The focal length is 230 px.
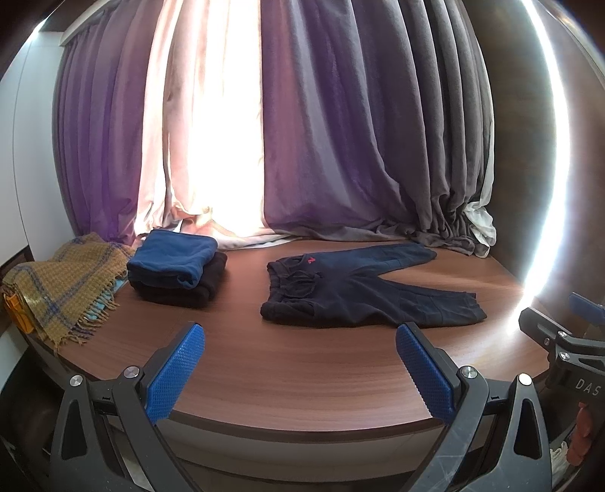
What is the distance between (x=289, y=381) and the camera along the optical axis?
1.045ft

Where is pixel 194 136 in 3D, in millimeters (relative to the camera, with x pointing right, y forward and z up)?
(-320, 583, 360)

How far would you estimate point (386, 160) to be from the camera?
64.7cm

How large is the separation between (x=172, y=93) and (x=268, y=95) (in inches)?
11.64

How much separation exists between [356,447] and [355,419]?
44 mm

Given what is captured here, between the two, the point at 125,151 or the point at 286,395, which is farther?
the point at 125,151

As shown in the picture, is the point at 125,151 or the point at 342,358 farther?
the point at 125,151

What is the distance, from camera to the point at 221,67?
48.1 cm

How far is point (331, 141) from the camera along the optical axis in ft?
2.061

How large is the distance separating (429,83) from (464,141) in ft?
0.627

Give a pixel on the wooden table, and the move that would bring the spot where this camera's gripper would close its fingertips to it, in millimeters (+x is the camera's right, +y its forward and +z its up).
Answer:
(295, 363), offset (-7, 218, -139)

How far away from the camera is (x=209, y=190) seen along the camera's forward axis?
26.84 inches

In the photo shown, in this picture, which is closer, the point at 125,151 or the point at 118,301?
the point at 118,301

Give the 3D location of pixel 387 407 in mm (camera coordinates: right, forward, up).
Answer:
(123, 261, -213)

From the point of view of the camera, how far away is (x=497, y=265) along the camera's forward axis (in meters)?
0.567

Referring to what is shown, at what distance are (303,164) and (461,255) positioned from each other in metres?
0.588

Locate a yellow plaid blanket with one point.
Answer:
(64, 288)

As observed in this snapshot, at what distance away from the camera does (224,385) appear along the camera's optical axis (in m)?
0.308

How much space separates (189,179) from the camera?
626mm
